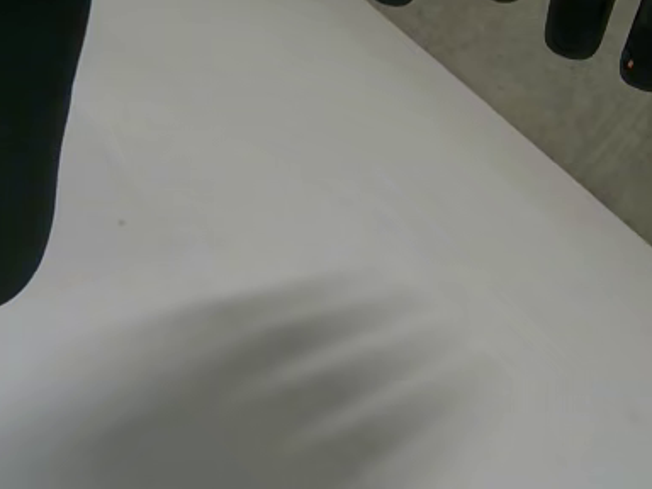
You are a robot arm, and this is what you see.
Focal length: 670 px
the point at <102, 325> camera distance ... 22.3 cm
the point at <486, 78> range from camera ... 76.2 cm
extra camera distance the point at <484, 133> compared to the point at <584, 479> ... 36.2 cm
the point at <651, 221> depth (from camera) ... 66.5 cm
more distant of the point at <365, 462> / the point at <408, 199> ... The point at <408, 199>
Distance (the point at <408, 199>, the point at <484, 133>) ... 26.6 cm
